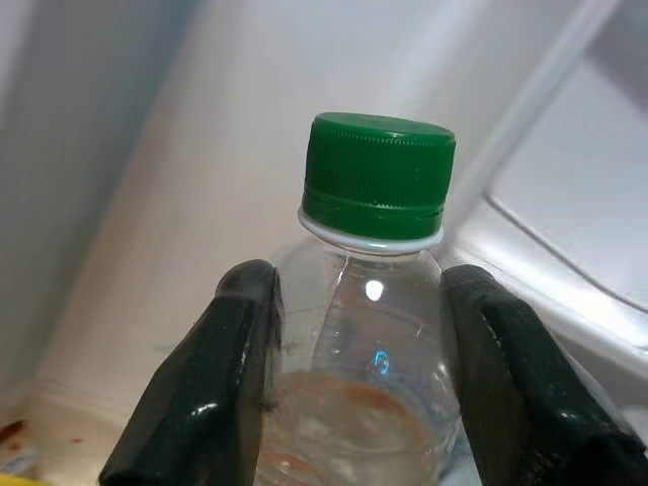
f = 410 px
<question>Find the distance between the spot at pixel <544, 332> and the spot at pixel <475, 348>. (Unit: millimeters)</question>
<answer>roughly 13 mm</answer>
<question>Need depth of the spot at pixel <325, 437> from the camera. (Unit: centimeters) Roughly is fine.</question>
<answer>roughly 10 cm</answer>
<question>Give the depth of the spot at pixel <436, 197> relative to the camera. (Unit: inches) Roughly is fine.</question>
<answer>roughly 3 in</answer>
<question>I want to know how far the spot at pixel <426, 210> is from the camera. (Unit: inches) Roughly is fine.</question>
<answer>roughly 3 in</answer>
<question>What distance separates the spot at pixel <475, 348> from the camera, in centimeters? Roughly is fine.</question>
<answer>roughly 7 cm</answer>
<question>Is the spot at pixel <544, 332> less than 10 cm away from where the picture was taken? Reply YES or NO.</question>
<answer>YES</answer>
